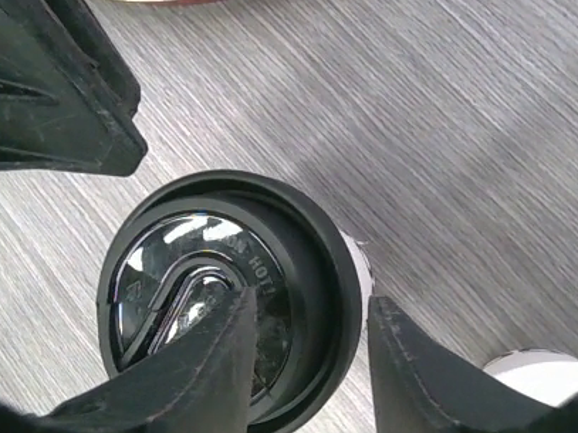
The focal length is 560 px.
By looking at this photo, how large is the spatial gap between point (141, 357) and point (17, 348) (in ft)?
0.69

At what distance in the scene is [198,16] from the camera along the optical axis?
312 mm

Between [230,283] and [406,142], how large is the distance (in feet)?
0.47

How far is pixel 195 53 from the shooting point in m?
0.31

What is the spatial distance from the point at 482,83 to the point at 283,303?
16.6 centimetres

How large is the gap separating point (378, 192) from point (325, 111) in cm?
5.0

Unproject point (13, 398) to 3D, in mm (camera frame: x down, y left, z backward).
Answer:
(109, 165, -336)

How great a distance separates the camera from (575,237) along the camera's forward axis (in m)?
0.24

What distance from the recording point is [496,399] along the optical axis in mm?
75

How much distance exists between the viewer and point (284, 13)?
295 mm

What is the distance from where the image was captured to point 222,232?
15.9 cm

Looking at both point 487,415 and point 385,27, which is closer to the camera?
point 487,415

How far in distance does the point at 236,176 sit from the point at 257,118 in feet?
0.42

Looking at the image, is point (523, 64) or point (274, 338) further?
point (523, 64)

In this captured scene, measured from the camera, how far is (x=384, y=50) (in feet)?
0.91

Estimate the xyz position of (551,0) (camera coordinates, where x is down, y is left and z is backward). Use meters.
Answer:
(-0.099, -0.121, -0.252)

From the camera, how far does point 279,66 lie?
11.60 inches

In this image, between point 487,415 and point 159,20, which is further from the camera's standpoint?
point 159,20

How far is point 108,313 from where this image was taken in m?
0.17

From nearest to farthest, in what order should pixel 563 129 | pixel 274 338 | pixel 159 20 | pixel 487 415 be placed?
pixel 487 415 < pixel 274 338 < pixel 563 129 < pixel 159 20

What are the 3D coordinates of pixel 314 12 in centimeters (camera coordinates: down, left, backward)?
(-10.5, -1.3, -29.0)

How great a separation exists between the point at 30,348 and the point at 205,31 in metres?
0.21

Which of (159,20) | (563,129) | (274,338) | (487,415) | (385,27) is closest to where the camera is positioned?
(487,415)
